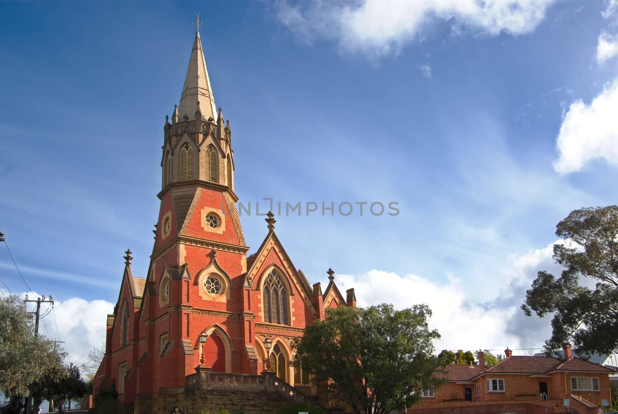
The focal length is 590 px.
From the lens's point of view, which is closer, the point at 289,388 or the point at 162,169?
the point at 289,388

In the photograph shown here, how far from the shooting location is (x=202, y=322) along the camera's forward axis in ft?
126

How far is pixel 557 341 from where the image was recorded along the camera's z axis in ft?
117

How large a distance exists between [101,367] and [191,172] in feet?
60.7

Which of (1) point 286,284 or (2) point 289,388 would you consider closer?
(2) point 289,388

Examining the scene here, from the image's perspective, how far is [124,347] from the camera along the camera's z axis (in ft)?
144

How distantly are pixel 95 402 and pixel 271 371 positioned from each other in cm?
1574

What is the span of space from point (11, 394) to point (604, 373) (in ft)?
142

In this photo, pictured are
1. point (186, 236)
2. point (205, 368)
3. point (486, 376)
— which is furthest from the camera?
point (486, 376)

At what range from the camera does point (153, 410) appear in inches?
1435

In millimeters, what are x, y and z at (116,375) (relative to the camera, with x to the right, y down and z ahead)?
(-14646, 12835, 44875)

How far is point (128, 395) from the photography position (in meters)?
38.0

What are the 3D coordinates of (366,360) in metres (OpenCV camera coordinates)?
(3.24, 8.67, 33.28)

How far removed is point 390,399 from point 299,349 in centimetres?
609

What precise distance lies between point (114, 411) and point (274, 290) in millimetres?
13620

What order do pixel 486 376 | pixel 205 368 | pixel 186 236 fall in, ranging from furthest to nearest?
pixel 486 376
pixel 186 236
pixel 205 368

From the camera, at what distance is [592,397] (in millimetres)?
46469

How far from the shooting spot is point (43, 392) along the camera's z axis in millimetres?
44719

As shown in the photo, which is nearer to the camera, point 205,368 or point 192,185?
point 205,368

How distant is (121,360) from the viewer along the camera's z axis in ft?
146

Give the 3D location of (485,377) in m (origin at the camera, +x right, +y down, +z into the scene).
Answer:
(14.44, 13.98, 48.22)

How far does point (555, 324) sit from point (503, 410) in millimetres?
10247

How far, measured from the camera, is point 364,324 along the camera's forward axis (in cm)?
3397
